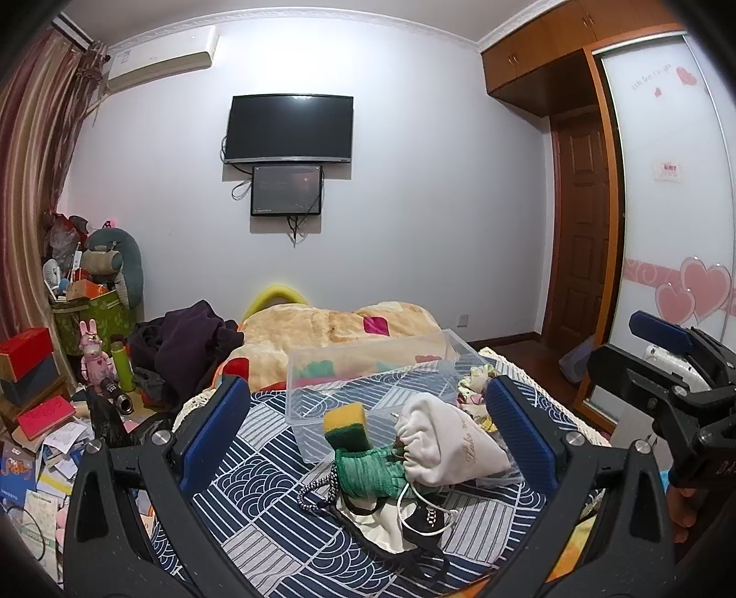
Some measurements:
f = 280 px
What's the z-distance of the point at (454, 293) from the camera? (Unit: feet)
6.4 feet
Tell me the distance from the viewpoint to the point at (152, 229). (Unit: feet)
4.3 feet
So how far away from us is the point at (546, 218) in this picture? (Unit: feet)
6.7 feet
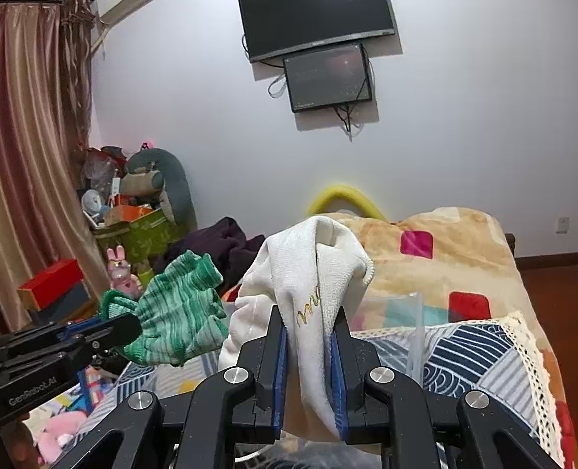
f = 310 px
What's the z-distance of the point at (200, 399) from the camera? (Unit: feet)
0.2 feet
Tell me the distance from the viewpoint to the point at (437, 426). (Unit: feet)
0.2 feet
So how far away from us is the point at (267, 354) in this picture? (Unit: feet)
0.3 feet
